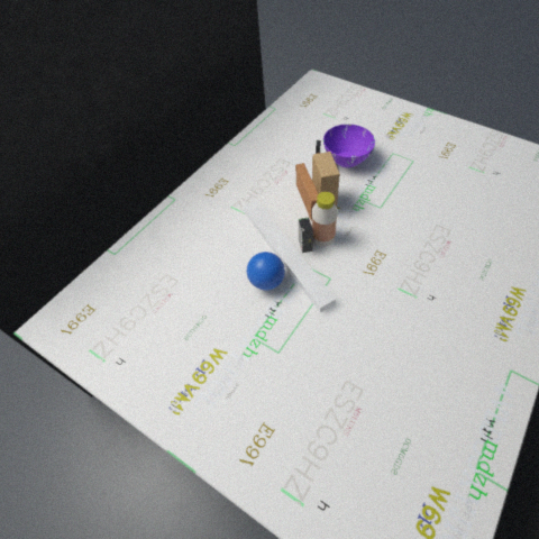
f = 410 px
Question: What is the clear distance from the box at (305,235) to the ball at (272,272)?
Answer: 5.5 centimeters

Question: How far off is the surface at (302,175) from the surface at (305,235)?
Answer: 14.8 centimeters

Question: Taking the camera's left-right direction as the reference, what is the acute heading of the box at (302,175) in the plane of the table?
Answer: 76°

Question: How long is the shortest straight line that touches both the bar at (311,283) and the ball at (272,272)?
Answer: 1.3 centimeters

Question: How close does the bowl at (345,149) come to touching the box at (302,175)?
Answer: 6.5 centimeters

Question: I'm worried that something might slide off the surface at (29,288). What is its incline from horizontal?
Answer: 90°

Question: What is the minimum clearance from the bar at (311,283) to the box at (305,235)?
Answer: 1.1 centimeters

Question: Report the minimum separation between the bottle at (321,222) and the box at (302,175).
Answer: 2.3 centimeters

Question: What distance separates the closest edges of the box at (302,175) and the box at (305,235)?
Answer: 4.4 centimeters

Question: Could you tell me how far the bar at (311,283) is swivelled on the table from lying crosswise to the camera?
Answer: 60°

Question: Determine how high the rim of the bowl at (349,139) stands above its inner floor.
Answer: 5.2 centimeters

